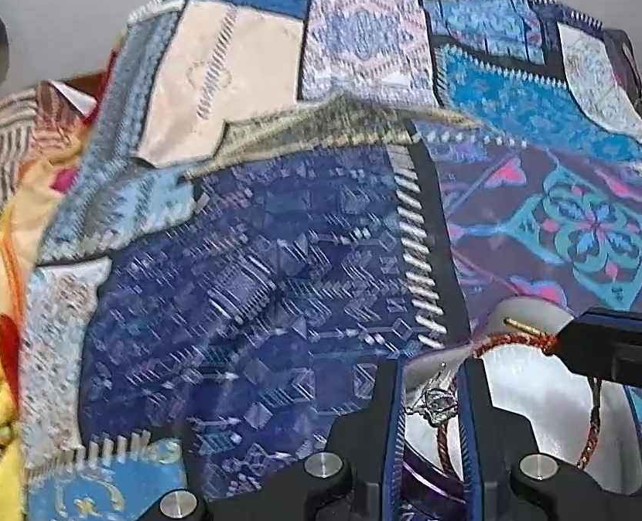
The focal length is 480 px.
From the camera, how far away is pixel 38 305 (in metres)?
0.29

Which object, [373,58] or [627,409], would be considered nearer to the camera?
[627,409]

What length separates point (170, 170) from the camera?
1.105ft

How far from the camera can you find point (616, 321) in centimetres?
11.9

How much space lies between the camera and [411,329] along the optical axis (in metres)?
0.22

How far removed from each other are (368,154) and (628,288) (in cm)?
18.0

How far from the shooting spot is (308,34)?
1.949 ft

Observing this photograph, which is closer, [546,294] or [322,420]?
[322,420]

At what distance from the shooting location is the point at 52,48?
127.2 centimetres

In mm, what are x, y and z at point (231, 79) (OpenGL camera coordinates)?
(-112, 207, -521)

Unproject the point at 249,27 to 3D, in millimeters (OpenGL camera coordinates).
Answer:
(-107, 299, -566)

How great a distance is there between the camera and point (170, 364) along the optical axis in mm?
214

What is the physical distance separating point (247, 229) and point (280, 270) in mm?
37

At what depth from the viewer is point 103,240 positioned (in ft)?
1.03

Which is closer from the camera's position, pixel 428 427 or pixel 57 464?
pixel 428 427

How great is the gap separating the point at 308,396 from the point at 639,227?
0.23 metres

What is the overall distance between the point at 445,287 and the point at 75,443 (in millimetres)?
220
